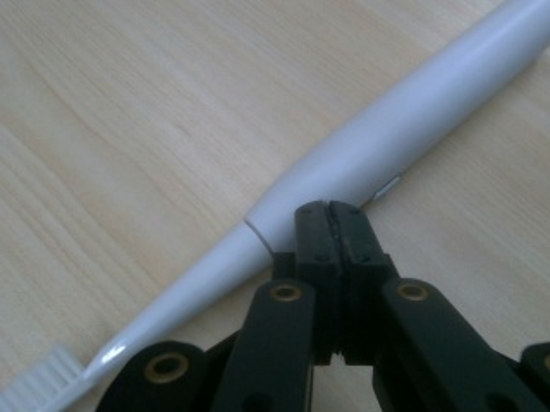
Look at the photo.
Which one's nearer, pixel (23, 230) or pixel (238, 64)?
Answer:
The closer one is pixel (23, 230).
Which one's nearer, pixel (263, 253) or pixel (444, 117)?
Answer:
The closer one is pixel (263, 253).
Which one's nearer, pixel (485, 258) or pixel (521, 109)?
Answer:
The closer one is pixel (485, 258).
